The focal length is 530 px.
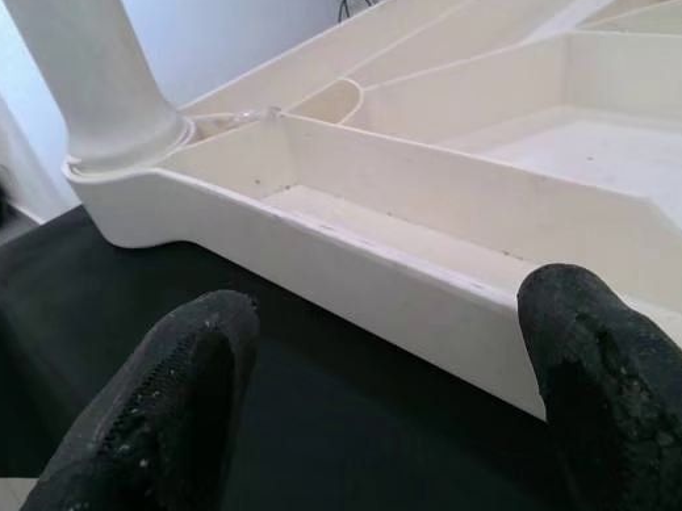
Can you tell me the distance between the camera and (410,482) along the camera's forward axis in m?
0.133

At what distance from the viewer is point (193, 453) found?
0.071 meters

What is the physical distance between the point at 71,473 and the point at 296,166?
19.4 cm

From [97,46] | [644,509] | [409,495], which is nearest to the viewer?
[644,509]

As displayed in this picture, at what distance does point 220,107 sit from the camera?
240 millimetres

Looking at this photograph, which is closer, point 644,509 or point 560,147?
point 644,509

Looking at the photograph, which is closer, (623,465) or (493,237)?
(623,465)

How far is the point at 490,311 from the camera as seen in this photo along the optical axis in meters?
0.110

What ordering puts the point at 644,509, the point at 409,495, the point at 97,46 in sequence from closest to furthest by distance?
the point at 644,509
the point at 409,495
the point at 97,46

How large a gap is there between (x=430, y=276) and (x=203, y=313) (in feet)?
0.174

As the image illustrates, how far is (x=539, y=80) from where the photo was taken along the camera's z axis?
0.234 meters

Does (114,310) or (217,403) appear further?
(114,310)

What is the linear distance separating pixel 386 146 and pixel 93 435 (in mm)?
142

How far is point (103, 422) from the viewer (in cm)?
6.2

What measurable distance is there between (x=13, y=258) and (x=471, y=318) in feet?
0.876

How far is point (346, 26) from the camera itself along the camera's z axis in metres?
0.281

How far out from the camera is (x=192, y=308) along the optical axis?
0.284 feet

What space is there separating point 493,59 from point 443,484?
175mm

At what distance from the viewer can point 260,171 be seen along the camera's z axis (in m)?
0.237

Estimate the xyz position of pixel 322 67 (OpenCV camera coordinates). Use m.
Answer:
(-0.009, -0.094, 0.263)

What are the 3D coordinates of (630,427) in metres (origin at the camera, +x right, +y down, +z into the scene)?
(0.034, 0.020, 0.063)

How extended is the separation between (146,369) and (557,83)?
0.747 feet

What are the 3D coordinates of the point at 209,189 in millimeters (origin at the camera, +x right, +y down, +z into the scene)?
(-46, -23, 185)
